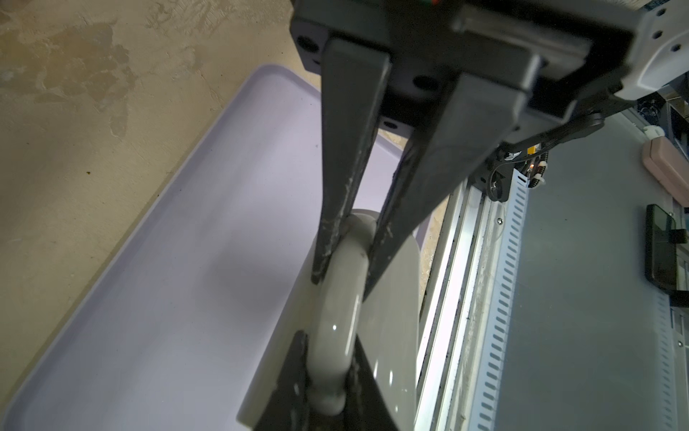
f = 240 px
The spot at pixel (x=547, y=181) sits 16.1 inches from the camera.
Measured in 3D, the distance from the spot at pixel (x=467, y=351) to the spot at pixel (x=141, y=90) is 17.9 inches.
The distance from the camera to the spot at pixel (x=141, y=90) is 9.4 inches.
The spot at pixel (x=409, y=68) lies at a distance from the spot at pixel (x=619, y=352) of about 23.2 inches.
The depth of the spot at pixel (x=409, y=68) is 2.7 inches.
